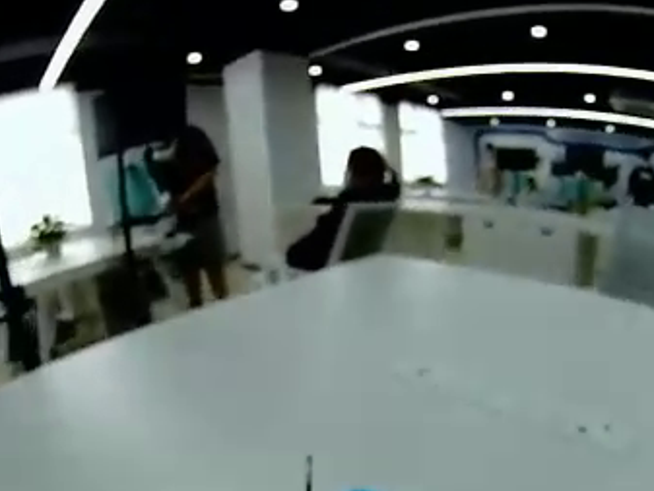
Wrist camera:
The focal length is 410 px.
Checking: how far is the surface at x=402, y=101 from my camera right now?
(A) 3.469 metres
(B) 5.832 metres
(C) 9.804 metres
B
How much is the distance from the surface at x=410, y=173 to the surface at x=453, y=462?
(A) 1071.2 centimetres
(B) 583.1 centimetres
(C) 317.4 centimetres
B
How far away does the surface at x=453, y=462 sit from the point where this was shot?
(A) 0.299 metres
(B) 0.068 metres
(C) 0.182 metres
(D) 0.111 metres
A
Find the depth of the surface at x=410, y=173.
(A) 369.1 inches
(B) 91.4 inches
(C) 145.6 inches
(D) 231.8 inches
D
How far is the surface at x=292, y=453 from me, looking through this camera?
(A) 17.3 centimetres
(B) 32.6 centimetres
B
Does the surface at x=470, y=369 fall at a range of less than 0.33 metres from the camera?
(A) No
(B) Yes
A
